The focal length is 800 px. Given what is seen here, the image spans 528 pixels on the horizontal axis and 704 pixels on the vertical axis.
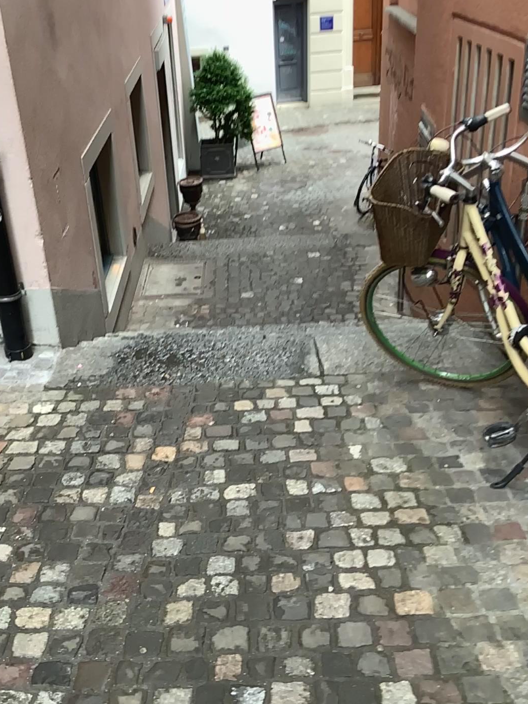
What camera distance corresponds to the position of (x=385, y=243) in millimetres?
2907

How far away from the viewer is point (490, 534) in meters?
2.54

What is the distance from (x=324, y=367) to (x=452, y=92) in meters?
1.76

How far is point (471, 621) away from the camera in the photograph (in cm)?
221

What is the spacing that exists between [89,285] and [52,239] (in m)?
0.67

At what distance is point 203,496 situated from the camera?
281cm

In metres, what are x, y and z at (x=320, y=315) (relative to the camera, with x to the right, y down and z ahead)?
(0.32, -0.21, 4.62)

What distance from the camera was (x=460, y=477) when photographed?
9.29 feet

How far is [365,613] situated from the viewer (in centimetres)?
225

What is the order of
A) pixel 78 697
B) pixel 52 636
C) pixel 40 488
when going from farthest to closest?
pixel 40 488 → pixel 52 636 → pixel 78 697

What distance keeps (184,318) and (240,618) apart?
101 inches

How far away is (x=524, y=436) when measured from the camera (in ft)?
9.51

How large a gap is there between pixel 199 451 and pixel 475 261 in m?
1.24

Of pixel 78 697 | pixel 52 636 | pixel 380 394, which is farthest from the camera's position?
pixel 380 394

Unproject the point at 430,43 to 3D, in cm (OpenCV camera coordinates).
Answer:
(96, -179, 459)

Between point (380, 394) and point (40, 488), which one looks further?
point (380, 394)

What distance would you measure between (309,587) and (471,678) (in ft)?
1.69

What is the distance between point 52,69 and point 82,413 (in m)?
1.76

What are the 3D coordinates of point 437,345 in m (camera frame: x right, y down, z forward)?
(0.79, -0.03, 3.71)

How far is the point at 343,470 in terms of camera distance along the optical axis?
2920 millimetres

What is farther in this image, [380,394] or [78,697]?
[380,394]

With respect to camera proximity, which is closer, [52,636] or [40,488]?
[52,636]

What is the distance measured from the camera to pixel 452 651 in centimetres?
212
